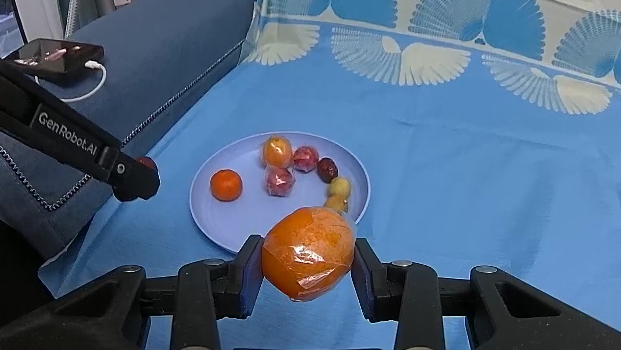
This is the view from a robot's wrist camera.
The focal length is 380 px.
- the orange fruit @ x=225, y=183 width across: 4cm
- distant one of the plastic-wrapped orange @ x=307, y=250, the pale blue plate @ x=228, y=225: the pale blue plate
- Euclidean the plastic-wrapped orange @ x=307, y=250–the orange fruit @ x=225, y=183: 31cm
